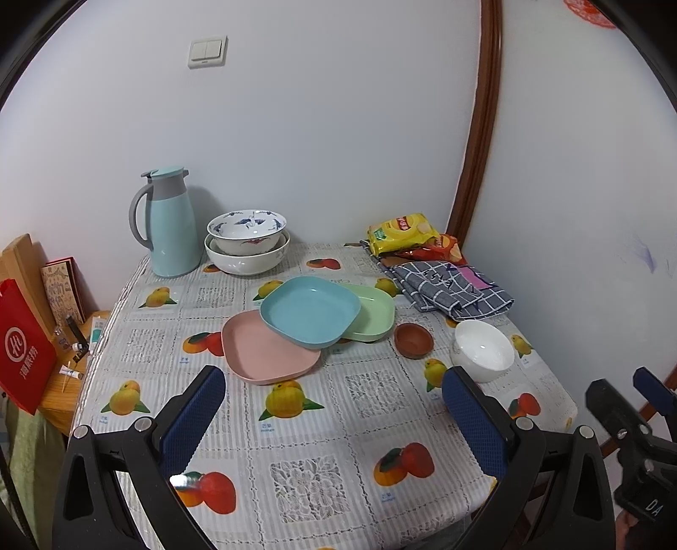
[request] Find the depth of point (502, 127). Measure in millimetres. Leave out the unit.
[reply] 555
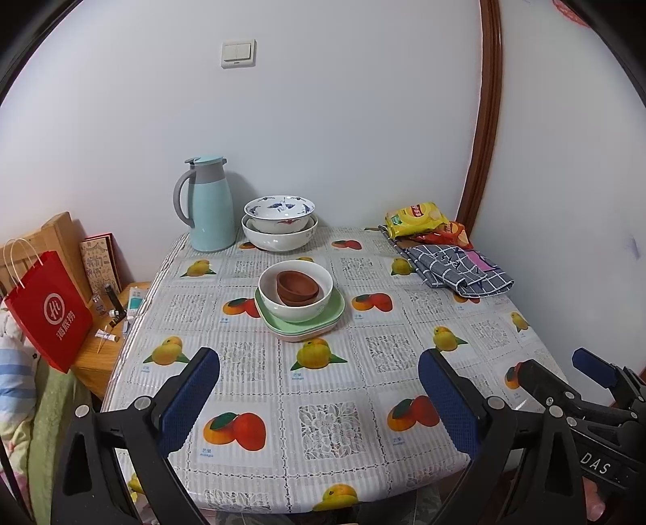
[request] Find the depth of point (376, 328). Measure in millimetres. Leave out the unit.
[reply] 432
